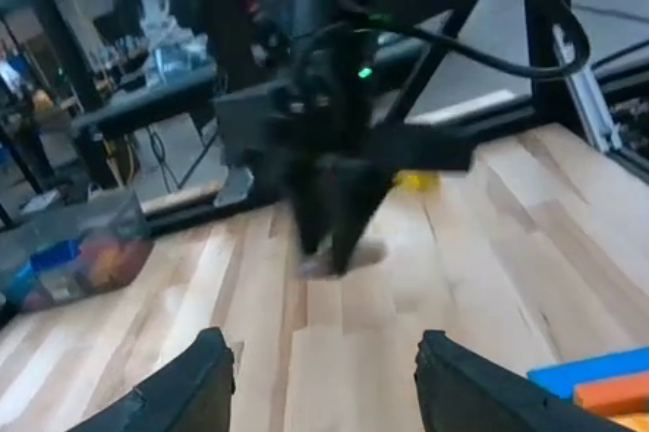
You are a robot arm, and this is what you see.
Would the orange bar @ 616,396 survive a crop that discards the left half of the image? Yes.
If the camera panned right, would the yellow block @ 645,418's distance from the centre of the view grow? No.
